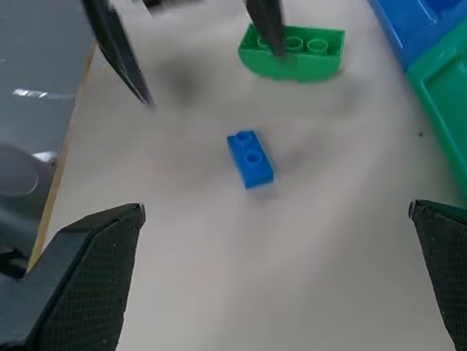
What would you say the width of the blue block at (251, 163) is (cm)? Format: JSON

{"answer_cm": 1.6}

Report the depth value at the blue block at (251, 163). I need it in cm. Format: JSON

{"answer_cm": 20.7}

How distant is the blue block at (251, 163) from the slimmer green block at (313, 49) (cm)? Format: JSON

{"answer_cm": 9.1}

